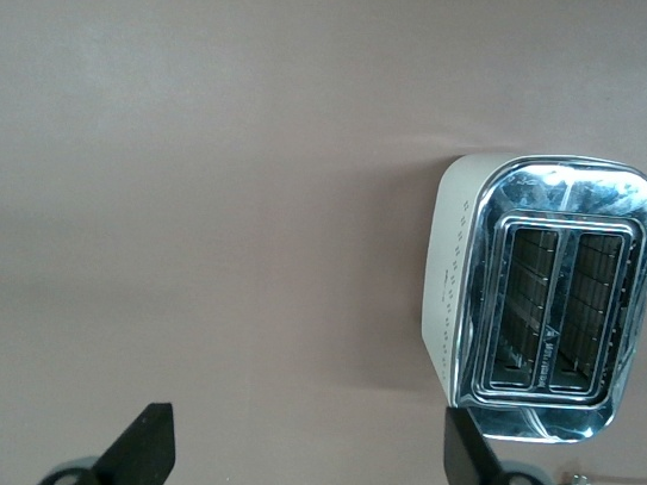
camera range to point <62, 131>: 53.0 cm
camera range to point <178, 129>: 52.4 cm
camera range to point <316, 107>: 51.4 cm
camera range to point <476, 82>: 50.1 cm
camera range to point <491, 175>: 35.8 cm
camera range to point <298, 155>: 52.4 cm
